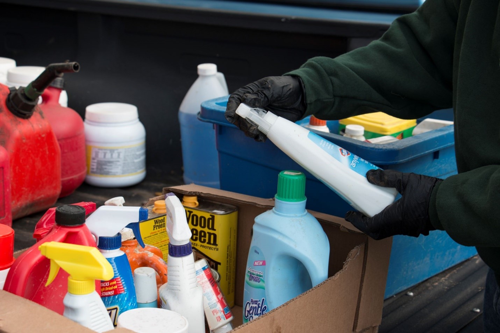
Query: How far away from the viewer does the cardboard box at (329,296) sit?
a) 1.18 meters
b) 0.38 meters
c) 0.67 meters
d) 0.22 meters
Result: a)
Query: Roughly how long would you say the white bleach bottle at (323,160) is?
a) 0.26 meters
b) 0.43 meters
Result: a)
Query: what length is the white plastic jug with handle at (199,129)
a) 0.06 meters
b) 0.03 meters
c) 0.30 meters
d) 0.14 meters
Result: c)
Query: Okay, the white bleach bottle at (323,160) versus the white plastic jug with handle at (199,129): which one's closer to the camera?
a) the white plastic jug with handle
b) the white bleach bottle
Result: b)
